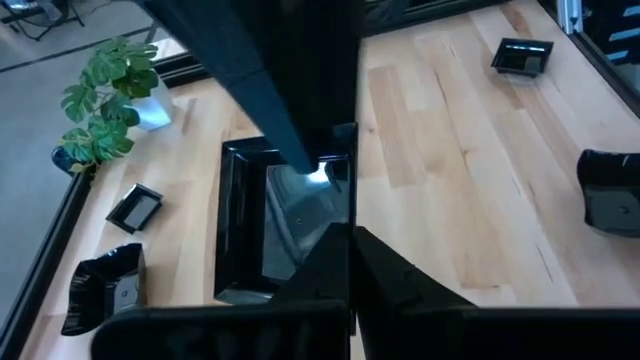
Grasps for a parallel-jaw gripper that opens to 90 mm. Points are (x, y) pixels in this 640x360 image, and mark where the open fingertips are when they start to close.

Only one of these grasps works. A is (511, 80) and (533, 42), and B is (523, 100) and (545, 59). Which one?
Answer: A

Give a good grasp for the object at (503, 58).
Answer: [[487, 56], [556, 65]]

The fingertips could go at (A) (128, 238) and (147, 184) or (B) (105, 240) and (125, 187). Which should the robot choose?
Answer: A

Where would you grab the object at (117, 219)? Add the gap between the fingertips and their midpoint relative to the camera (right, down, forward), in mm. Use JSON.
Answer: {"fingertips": [[113, 234], [159, 186]], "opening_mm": 85, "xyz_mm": [-258, 37, 448]}

